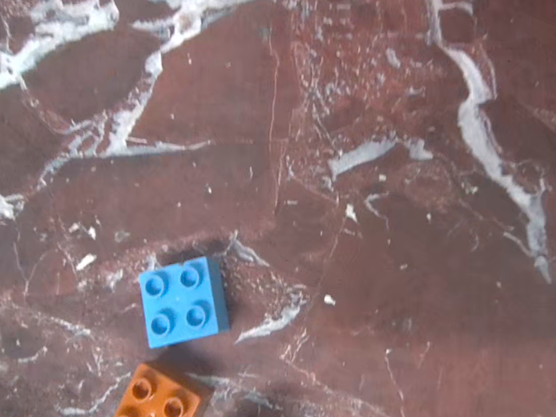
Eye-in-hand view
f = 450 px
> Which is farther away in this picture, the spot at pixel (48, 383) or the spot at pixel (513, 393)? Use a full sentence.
Between the spot at pixel (48, 383) and the spot at pixel (513, 393), the more distant from the lens is the spot at pixel (48, 383).
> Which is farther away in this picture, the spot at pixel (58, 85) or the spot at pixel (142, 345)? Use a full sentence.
Between the spot at pixel (58, 85) and the spot at pixel (142, 345), the more distant from the lens is the spot at pixel (58, 85).
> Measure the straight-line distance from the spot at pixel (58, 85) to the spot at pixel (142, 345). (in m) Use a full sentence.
The segment joining the spot at pixel (58, 85) and the spot at pixel (142, 345) has a length of 0.138 m.
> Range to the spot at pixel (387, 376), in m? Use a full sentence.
From the lens, the spot at pixel (387, 376) is about 0.198 m away.
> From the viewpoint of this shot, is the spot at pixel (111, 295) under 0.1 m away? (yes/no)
no
